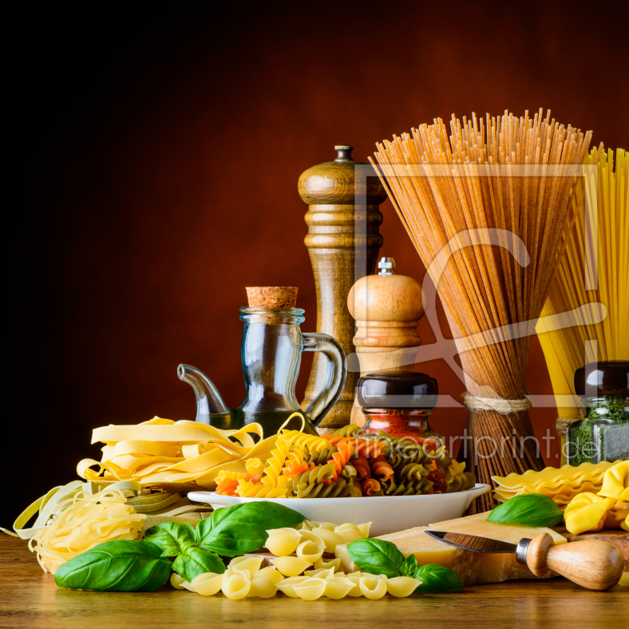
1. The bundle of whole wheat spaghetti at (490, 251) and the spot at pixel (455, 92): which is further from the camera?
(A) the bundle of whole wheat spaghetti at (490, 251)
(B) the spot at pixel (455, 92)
B
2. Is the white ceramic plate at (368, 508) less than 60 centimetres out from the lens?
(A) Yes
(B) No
B
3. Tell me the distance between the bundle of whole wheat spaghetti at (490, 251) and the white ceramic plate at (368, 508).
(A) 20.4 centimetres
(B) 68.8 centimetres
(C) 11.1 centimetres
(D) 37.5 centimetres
A
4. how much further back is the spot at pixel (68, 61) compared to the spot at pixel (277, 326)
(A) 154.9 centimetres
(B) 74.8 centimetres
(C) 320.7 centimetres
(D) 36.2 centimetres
D
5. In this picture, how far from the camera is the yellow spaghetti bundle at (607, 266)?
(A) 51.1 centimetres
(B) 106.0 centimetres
B
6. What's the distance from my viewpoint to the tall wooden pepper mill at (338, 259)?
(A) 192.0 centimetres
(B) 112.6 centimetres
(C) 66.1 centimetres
B
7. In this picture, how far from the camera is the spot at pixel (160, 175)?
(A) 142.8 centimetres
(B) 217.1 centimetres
A
